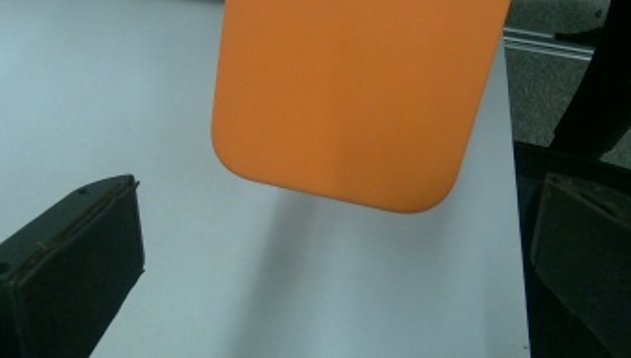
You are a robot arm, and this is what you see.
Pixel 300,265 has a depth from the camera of 174 millimetres.
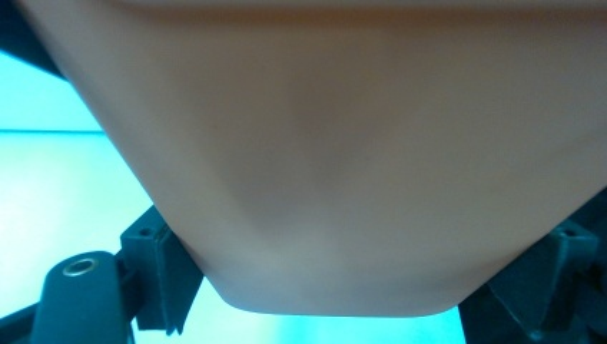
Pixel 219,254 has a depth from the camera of 74 millimetres.
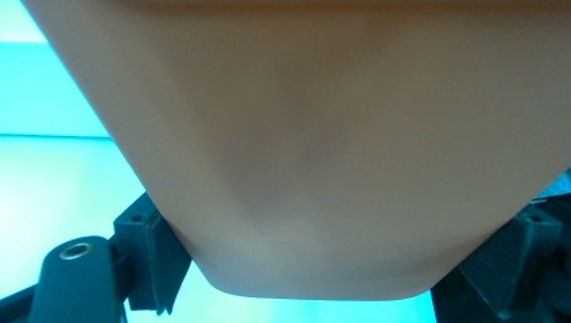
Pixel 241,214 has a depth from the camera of 62 millimetres.
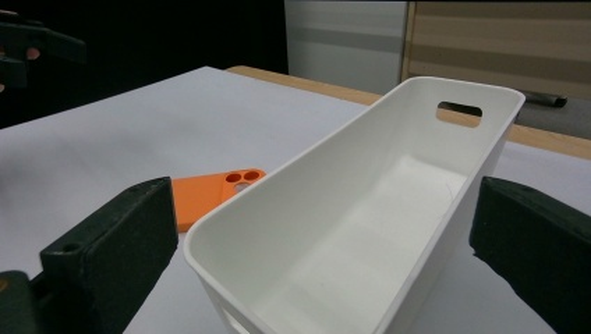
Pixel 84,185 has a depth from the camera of 354 millimetres.
